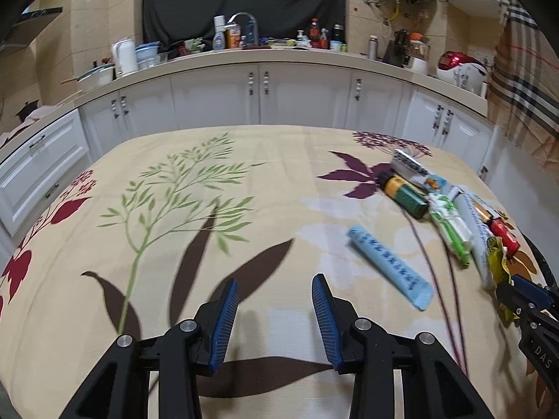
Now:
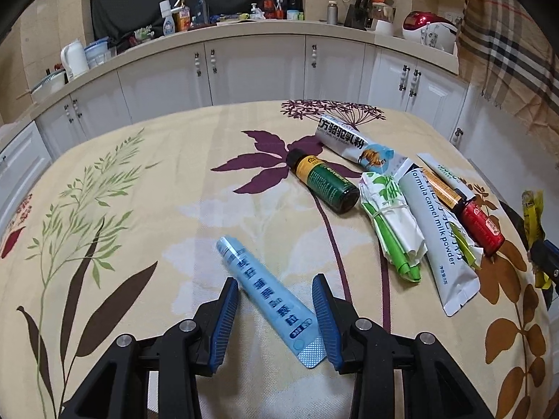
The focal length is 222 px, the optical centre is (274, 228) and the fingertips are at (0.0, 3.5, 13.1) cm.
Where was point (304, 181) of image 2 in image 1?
[391, 195]
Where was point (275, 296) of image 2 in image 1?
[398, 262]
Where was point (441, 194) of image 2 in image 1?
[477, 212]
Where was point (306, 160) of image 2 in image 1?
[393, 180]
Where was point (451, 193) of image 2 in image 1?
[483, 212]
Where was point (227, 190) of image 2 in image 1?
[340, 194]
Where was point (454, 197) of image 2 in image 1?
[486, 215]
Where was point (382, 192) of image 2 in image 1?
[445, 206]
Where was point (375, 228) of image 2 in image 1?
[440, 229]
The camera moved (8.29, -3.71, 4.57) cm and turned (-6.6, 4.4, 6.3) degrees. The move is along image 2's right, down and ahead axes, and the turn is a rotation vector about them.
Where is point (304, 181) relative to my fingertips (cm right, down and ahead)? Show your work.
Same point in image 1: (391, 195)
Lens distortion: too large to triangulate
Depth by eye ≈ 17.5 cm
Right of the camera = (x - centre x) × depth / focal length = (304 - 274) × 17.5 / 222 = 2.4 cm
Down from the camera = (y - centre y) × depth / focal length = (181 - 228) × 17.5 / 222 = -3.7 cm
From the fingertips = (right, down, depth) - fingertips = (2.4, -3.7, 17.5) - (0.0, 3.5, 13.1) = (2.4, -7.2, 4.4) cm
Between the fingers? no
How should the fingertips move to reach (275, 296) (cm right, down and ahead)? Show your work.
Same point in image 1: (398, 262)
Lens distortion: too large to triangulate
Depth by eye ≈ 11.1 cm
Right of the camera = (x - centre x) × depth / focal length = (275 - 274) × 11.1 / 222 = 0.0 cm
Down from the camera = (y - centre y) × depth / focal length = (296 - 228) × 11.1 / 222 = 3.4 cm
From the fingertips = (right, down, depth) - fingertips = (0.0, 3.4, 11.1) - (0.0, 3.5, 13.1) = (0.0, -0.1, -2.0) cm
Between the fingers? yes
